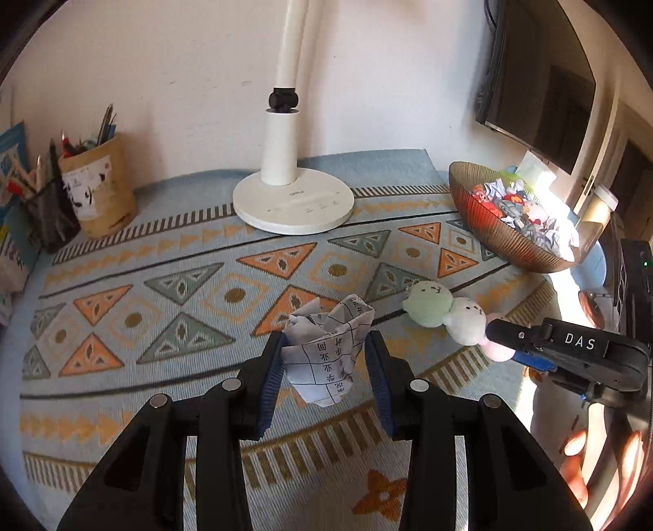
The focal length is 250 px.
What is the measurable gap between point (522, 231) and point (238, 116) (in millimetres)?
429

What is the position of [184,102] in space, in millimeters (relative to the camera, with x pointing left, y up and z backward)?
(190, 232, -244)

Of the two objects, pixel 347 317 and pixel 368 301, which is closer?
pixel 347 317

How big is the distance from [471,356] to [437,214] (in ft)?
0.80

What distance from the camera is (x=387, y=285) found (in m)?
0.24

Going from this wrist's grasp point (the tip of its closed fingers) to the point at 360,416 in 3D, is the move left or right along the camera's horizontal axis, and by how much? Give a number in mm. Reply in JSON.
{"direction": "right", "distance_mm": 26}

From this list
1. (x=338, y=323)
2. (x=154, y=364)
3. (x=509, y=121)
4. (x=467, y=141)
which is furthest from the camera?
(x=467, y=141)

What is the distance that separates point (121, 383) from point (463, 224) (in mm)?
469

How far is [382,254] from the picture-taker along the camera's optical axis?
0.27 metres

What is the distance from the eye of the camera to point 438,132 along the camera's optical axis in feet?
1.45

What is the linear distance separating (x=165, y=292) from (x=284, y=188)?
0.20 meters

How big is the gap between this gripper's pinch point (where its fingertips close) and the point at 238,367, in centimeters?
7.8

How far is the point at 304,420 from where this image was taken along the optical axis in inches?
5.71

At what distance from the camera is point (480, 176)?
15.37 inches

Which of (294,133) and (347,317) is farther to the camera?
(294,133)

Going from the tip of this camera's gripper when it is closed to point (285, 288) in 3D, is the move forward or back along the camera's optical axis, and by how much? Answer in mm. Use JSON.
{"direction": "forward", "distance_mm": 92}

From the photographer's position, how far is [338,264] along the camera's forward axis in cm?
25.1

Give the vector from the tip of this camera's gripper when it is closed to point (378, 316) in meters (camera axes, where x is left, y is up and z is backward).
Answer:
(-0.048, -0.003, -0.083)

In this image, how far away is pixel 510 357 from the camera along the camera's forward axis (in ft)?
0.56

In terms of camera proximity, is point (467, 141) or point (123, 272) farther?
point (467, 141)

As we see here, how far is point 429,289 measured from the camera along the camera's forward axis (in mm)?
197

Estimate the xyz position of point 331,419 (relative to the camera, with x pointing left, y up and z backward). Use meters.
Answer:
(-0.005, -0.098, -0.148)

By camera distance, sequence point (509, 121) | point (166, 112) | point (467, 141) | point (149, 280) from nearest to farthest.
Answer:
point (149, 280) < point (166, 112) < point (509, 121) < point (467, 141)

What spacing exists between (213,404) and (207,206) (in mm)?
292

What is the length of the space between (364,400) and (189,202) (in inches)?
12.42

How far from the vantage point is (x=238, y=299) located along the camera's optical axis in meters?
0.21

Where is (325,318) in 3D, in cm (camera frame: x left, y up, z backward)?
(-0.1, -2.2, -12.3)
